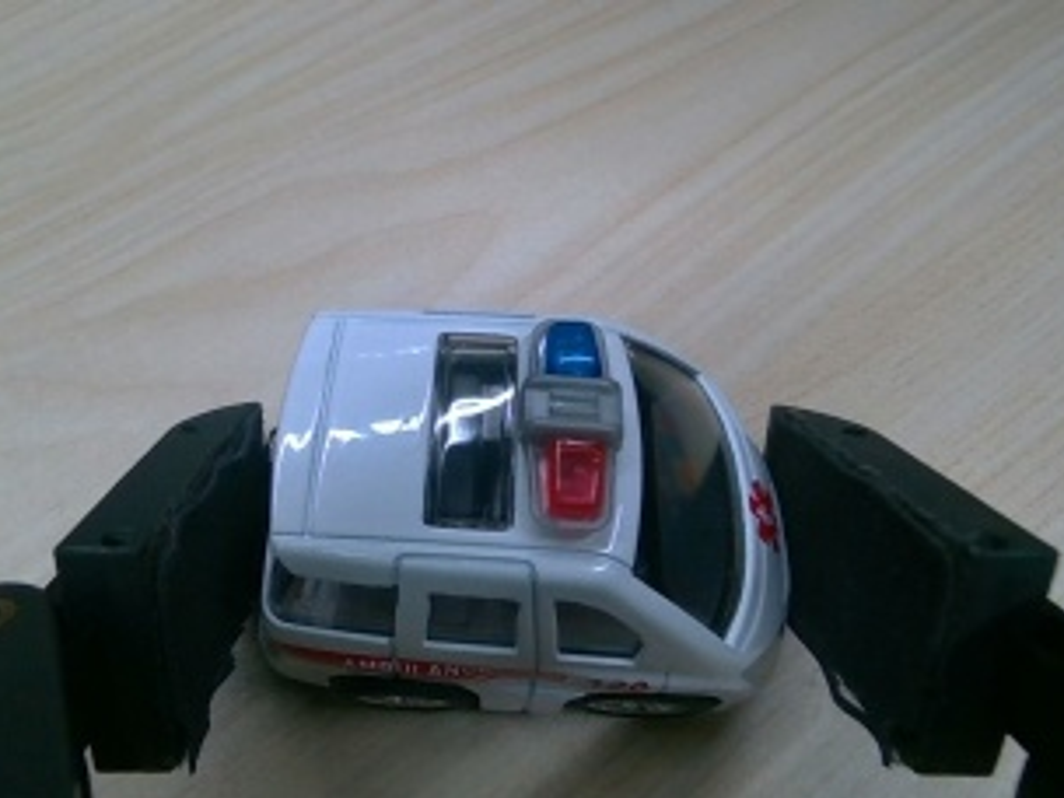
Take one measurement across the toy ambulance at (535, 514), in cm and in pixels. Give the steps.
True span ≈ 5.9 cm
Edges: (270, 500), (798, 529)
Apparent span = sqrt((798 - 270)^2 + (529 - 500)^2) = 529 px
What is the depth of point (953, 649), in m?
0.06
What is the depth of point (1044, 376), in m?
0.12
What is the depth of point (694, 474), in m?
0.08
